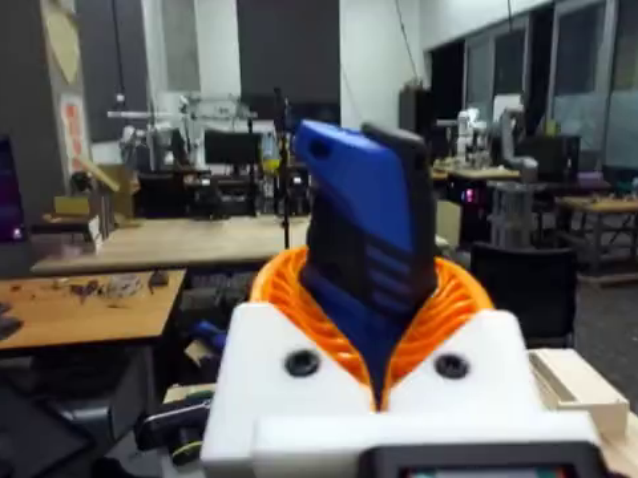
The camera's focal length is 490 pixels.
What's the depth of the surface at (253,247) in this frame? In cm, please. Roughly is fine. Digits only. 225
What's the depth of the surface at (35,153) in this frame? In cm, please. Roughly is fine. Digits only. 246
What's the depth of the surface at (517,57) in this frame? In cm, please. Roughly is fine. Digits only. 563
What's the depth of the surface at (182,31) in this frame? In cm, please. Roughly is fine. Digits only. 517
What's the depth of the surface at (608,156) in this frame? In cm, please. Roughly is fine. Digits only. 491
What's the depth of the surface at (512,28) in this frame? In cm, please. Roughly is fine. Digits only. 563
